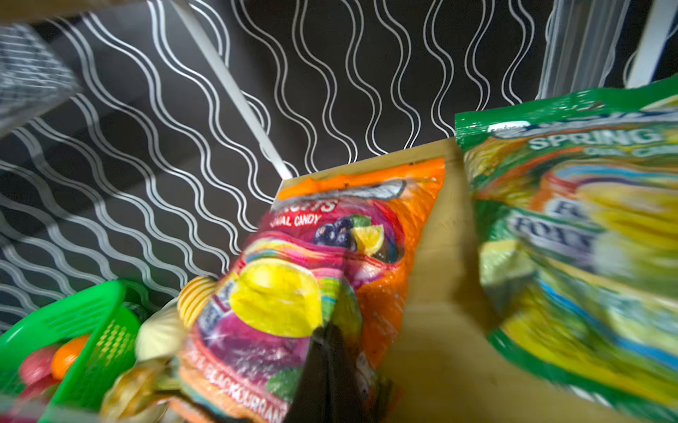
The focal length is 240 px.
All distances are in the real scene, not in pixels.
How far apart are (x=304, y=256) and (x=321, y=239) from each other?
1.1 centimetres

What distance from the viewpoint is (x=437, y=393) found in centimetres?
9.4

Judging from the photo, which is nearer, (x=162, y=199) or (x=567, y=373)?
(x=567, y=373)

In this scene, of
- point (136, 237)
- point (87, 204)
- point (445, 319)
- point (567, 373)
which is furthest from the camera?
point (136, 237)

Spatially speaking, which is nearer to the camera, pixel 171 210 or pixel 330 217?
pixel 330 217

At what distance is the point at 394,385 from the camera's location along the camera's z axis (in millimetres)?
100

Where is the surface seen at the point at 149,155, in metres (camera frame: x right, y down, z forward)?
(-0.213, -0.055, 0.285)

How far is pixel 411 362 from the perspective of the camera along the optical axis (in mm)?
104

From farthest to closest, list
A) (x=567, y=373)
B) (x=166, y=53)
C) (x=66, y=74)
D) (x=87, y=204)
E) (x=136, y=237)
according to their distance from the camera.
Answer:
(x=136, y=237) > (x=87, y=204) > (x=166, y=53) > (x=66, y=74) > (x=567, y=373)

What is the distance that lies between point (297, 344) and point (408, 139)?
0.897 feet

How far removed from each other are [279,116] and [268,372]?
0.244 m

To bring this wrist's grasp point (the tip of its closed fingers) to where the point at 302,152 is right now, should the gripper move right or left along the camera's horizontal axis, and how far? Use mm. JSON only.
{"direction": "left", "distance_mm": 30}

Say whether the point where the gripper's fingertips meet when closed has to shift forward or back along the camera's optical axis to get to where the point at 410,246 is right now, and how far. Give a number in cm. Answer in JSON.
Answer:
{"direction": "forward", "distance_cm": 3.1}

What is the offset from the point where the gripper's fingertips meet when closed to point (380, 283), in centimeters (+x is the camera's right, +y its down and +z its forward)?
(2.5, -1.6, 1.5)

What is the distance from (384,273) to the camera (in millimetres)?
111

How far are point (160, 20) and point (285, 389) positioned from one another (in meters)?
0.292

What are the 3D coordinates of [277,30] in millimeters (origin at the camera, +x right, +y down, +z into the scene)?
(-48, -159, 230)

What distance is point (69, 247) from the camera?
0.347 meters

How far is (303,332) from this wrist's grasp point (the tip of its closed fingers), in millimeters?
9

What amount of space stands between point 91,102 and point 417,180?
0.329 metres

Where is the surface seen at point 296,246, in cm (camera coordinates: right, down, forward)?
(-1.5, 1.9, 11.5)

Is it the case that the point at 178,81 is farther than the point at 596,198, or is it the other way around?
the point at 178,81

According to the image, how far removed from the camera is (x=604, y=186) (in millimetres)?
95

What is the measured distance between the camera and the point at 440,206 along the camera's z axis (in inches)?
6.18

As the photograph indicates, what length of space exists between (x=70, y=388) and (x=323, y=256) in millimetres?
368

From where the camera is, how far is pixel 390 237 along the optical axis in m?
0.119

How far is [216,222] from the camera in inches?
13.71
